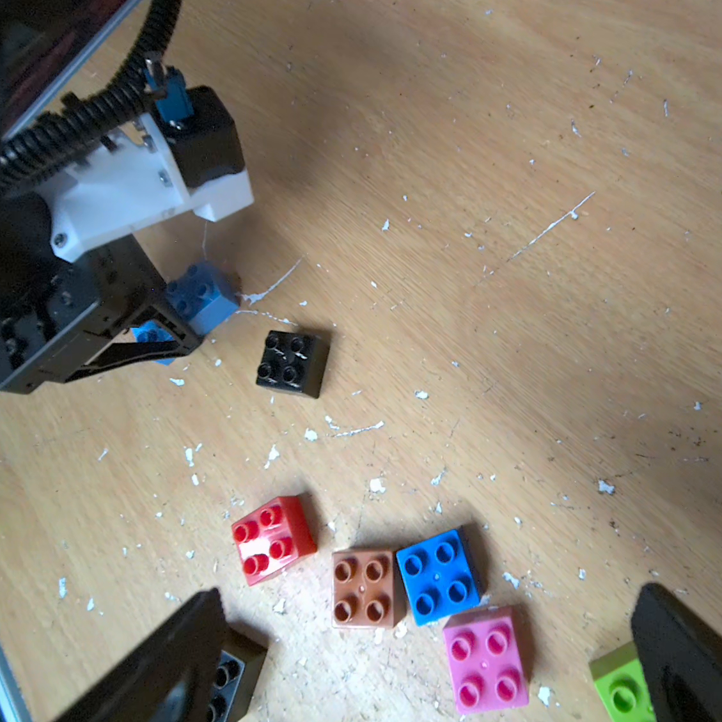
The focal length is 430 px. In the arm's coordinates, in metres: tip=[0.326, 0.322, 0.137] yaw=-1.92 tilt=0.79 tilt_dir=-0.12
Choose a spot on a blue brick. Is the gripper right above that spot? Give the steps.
Blue brick: pixel (437, 575)
Where the gripper would land: (473, 558)
Gap right in the picture ~ -0.016 m
Gap up in the picture ~ -0.006 m
Picture right, in the arm's axes = (cos(yaw), sin(yaw)) = (cos(-1.92), sin(-1.92)) = (-0.342, -0.940)
Picture up, in the arm's axes = (-sin(yaw), cos(yaw)) = (0.940, -0.342)
Move = gap right * picture right + gap up * picture up = -0.016 * (-0.342, -0.940) + (-0.006) * (0.940, -0.342) = (0.000, 0.017) m
Goal = tip + move = (0.326, 0.322) + (0.000, 0.017) = (0.326, 0.339) m
Distance to move = sqrt(0.000**2 + 0.017**2) = 0.017 m
Lined up (within 0.02 m)? 0.017 < 0.02, so yes
